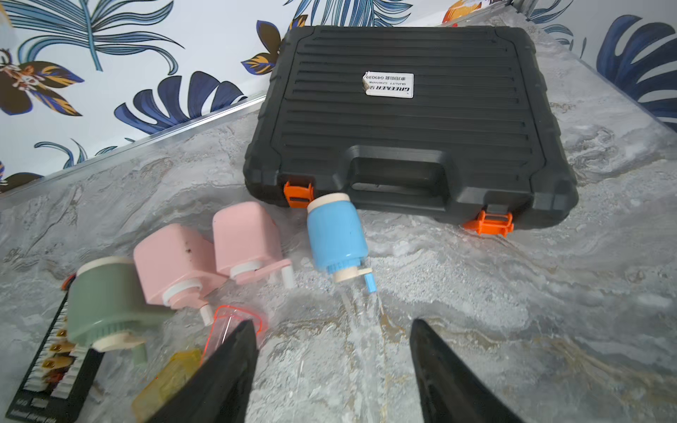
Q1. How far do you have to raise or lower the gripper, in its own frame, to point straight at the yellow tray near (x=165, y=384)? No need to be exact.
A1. I'd say 19 centimetres down.

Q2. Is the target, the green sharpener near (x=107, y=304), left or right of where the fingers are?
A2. Easy: left.

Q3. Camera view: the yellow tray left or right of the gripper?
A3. From what I can see, left.

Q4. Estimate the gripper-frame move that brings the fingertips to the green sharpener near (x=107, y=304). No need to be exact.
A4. In the gripper's frame, the offset from the fingertips to the green sharpener near (x=107, y=304) is 21 centimetres to the left, 10 centimetres down and 10 centimetres forward.

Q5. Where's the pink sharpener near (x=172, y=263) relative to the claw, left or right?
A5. From what I can see, left.

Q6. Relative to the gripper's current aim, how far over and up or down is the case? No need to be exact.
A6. That's 8 centimetres to the right and 4 centimetres up.

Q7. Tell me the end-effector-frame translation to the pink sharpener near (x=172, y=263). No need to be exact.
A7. The fingertips will meet the pink sharpener near (x=172, y=263) after a gripper-frame move of 16 centimetres to the left, 7 centimetres down and 12 centimetres forward.

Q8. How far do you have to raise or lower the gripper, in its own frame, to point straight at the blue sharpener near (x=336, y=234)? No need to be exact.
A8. For the arm to point straight at the blue sharpener near (x=336, y=234), its up/down shift in the gripper's own frame is 4 centimetres down.

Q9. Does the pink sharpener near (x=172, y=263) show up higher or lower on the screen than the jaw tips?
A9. The pink sharpener near (x=172, y=263) is higher in the image.

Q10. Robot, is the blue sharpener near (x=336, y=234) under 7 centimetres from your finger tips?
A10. no

